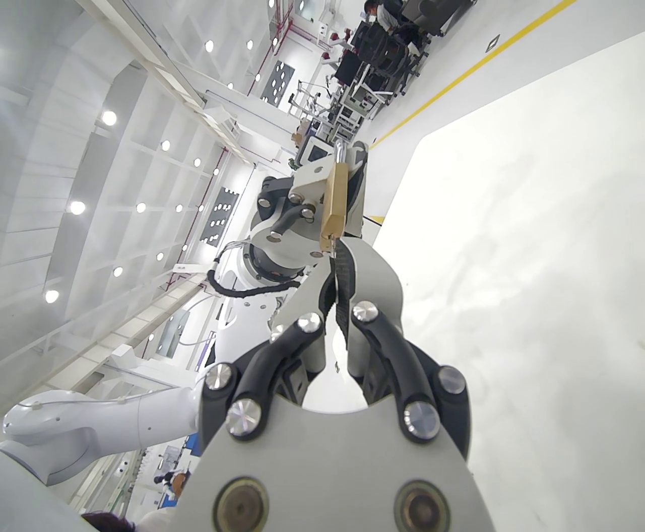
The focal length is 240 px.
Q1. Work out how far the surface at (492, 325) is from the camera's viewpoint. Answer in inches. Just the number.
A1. 9.7

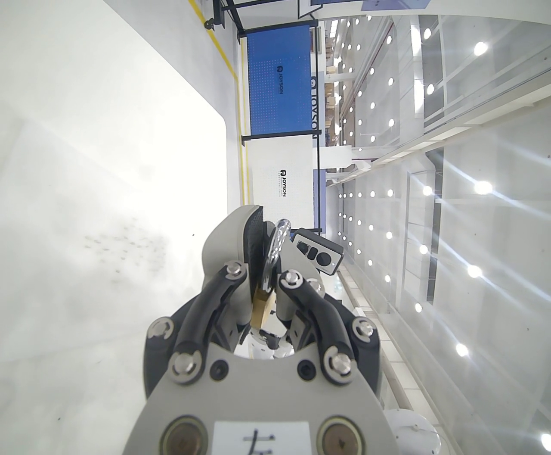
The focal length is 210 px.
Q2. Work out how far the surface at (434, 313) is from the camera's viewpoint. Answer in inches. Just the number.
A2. 180.3

